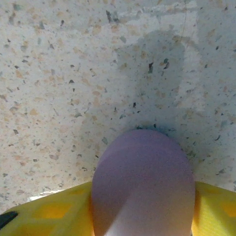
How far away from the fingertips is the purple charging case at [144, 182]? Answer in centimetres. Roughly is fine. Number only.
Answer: 3
